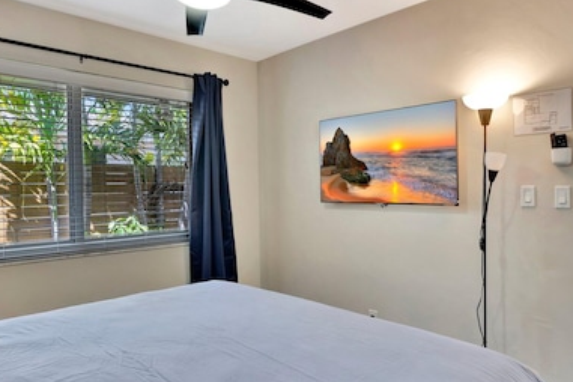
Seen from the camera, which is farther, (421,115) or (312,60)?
(312,60)

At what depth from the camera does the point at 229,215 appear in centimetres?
367

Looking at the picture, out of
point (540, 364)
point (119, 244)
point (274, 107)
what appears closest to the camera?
point (540, 364)

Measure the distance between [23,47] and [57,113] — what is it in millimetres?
452

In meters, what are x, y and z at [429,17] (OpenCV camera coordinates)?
(0.95, -1.16, 2.69)

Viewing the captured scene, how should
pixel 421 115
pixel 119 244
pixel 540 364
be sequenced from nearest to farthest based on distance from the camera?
1. pixel 540 364
2. pixel 421 115
3. pixel 119 244

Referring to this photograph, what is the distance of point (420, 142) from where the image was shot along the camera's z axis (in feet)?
9.09

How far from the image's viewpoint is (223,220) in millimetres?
3656

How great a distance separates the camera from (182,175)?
11.8ft

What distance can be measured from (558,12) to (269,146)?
8.25 ft

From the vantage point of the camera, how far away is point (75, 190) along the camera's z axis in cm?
306

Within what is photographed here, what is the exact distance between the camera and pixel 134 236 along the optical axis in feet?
10.9

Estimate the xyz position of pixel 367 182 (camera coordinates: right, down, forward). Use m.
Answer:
(0.61, -0.07, 3.10)

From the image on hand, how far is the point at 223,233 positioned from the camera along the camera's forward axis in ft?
12.0

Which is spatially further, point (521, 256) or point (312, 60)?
point (312, 60)

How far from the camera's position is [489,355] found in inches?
56.1

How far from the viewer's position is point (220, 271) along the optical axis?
11.8ft

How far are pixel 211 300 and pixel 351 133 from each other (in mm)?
1650

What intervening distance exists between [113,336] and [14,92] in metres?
1.91

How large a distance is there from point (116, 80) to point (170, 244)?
1323 mm

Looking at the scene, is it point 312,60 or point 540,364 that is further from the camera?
point 312,60

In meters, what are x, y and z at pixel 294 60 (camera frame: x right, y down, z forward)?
(0.07, -1.15, 3.68)

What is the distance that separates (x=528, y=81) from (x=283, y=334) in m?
1.89
